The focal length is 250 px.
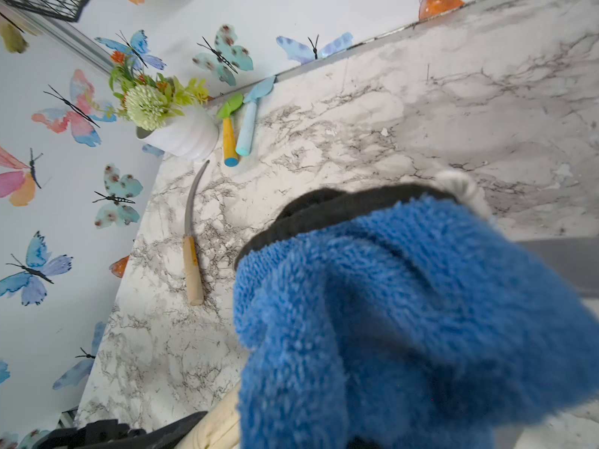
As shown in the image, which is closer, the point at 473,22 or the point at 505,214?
the point at 505,214

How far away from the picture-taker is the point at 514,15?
283 mm

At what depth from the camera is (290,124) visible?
1.433 ft

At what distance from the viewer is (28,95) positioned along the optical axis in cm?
50.9

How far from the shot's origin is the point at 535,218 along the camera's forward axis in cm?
22.2

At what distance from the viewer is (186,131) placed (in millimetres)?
478

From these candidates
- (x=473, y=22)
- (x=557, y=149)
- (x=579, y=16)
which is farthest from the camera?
(x=473, y=22)

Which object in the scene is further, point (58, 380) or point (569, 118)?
point (58, 380)

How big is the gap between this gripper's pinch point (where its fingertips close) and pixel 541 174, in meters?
0.275

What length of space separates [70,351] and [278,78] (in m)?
0.732

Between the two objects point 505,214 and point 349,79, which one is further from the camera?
point 349,79

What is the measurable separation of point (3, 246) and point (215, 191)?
1.390 ft

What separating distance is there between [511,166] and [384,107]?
16.5cm

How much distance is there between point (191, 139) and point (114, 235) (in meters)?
0.343

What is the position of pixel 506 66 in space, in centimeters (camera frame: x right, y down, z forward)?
(22.8, -16.3, 27.2)

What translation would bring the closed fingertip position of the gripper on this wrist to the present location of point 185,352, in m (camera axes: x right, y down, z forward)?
(-0.189, 0.146, 0.321)

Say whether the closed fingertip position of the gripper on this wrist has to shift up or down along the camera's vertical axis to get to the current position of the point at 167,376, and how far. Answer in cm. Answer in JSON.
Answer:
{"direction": "down", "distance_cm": 18.6}

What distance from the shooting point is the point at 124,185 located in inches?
25.71

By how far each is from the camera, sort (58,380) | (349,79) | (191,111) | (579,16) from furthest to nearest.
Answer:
1. (58,380)
2. (191,111)
3. (349,79)
4. (579,16)

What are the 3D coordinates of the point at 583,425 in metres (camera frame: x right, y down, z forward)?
(0.202, 0.134, 0.177)

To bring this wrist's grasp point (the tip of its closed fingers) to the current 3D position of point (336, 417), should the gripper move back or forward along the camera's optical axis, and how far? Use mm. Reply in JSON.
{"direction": "back", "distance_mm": 42}

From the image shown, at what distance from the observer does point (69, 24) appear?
528 mm

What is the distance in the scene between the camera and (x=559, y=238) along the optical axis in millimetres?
210

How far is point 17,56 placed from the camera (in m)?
0.493

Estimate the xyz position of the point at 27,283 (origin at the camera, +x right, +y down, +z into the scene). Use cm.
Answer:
(-55.9, 11.4, 52.3)

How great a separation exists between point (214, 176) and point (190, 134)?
0.084 metres

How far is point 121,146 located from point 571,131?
0.822 metres
